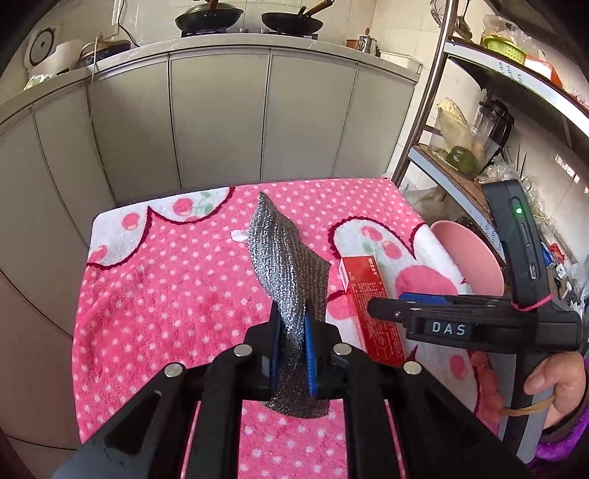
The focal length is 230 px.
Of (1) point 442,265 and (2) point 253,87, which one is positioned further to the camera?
(2) point 253,87

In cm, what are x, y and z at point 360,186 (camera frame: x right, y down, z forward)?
(11.9, -11.2, 37.4)

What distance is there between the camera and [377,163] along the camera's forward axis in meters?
1.220

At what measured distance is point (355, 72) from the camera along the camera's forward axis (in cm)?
75.8

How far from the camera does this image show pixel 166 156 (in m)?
0.833

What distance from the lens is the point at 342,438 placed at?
0.141m

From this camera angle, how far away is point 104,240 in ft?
0.744

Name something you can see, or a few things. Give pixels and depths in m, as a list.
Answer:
- pink dotted table cover (165, 294): 0.209 m
- metal shelf rack (454, 182): 0.473 m
- silver-grey scouring cloth (287, 254): 0.126 m

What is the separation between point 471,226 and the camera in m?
0.615

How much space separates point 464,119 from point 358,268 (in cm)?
64.2

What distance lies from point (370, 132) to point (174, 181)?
101.9cm

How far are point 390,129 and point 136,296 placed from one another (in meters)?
1.320

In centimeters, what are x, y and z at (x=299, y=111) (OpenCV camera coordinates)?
(3.1, -61.5, 87.3)

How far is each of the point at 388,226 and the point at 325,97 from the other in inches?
32.50

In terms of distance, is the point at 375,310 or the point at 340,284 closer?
the point at 375,310

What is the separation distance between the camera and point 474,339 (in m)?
0.085

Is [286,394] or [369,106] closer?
[286,394]

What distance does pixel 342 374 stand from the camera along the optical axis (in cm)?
7.2
